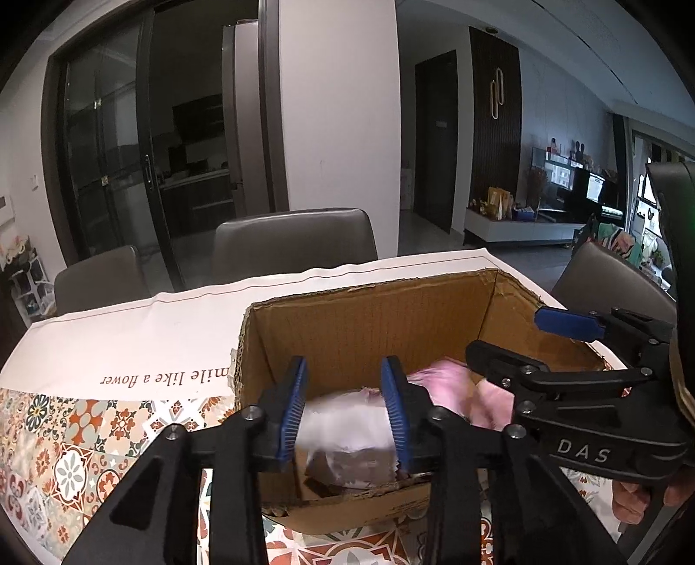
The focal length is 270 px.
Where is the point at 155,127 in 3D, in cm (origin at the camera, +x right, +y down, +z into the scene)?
(-234.5, -209.0, 219.9)

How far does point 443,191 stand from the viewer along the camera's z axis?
8.835ft

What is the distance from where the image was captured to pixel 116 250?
487mm

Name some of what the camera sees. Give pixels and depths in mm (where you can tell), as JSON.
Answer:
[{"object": "cardboard box", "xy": [369, 313], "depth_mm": 217}, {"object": "blurred white cloth", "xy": [343, 424]}, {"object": "table", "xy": [130, 339], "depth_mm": 374}]

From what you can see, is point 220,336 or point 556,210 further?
point 556,210

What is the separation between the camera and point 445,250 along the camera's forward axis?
7.813 ft

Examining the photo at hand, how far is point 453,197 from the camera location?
2.52 meters

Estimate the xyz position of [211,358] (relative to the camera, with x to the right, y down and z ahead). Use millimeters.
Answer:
(-193, 91, 348)

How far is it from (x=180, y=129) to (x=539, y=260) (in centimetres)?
430.3

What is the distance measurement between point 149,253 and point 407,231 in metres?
2.44

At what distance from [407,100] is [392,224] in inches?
100.27

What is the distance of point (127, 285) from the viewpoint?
1.629ft

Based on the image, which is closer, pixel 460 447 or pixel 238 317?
pixel 460 447

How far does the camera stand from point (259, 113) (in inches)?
41.03

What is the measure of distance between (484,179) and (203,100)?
3.26 m

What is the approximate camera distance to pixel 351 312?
0.21 meters

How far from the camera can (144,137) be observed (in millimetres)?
912
